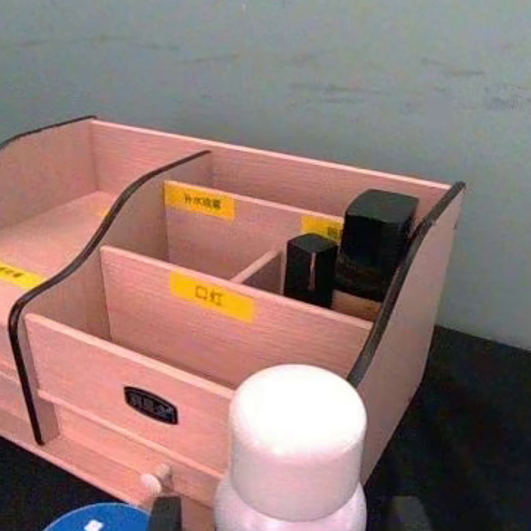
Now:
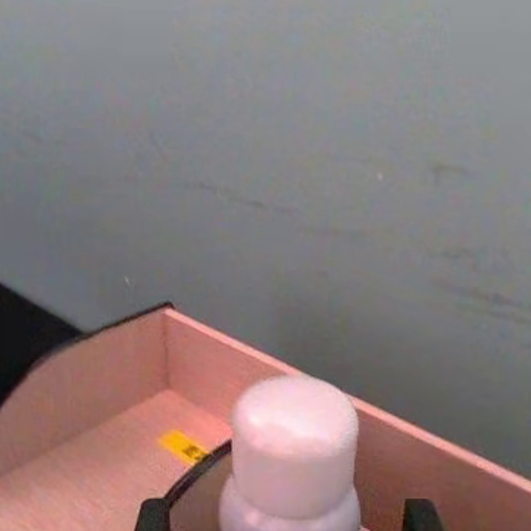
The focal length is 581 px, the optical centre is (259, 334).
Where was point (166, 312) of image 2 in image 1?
[92, 122]
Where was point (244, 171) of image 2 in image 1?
[138, 20]
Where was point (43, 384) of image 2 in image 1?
[7, 165]
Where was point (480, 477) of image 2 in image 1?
[323, 172]
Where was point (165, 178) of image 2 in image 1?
[69, 38]
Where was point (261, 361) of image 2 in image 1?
[171, 138]
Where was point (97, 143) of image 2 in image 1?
[2, 14]
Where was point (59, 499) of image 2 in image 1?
[33, 243]
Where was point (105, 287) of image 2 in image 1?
hidden
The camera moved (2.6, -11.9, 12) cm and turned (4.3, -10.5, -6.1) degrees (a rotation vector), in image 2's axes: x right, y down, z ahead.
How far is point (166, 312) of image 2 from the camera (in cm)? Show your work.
Match in image 1: (92, 122)
Lens distortion: small
Without the rotation = (92, 122) rotated by (-4.3, 10.5, 6.1) degrees = (225, 166)
Disparity in y = 166 - 312 = -146 px
Pixels from centre = 166 - 334 = -168 px
Depth = (focal length · move down - pixels from centre · move ahead) / disparity = (581 · (-11.9) - (-168) · 12) / (-146) = (-6913.9 - (-2016)) / (-146) = -4897.9 / (-146) = 33.5 cm
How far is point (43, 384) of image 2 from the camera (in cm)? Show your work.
Match in image 1: (7, 165)
Lens distortion: small
Without the rotation = (7, 165) rotated by (-4.3, 10.5, 6.1) degrees = (144, 201)
Disparity in y = 201 - 384 = -183 px
Pixels from centre = 201 - 334 = -133 px
Depth = (focal length · move down - pixels from centre · move ahead) / disparity = (581 · (-11.9) - (-133) · 12) / (-183) = (-6913.9 - (-1596)) / (-183) = -5317.9 / (-183) = 29.1 cm
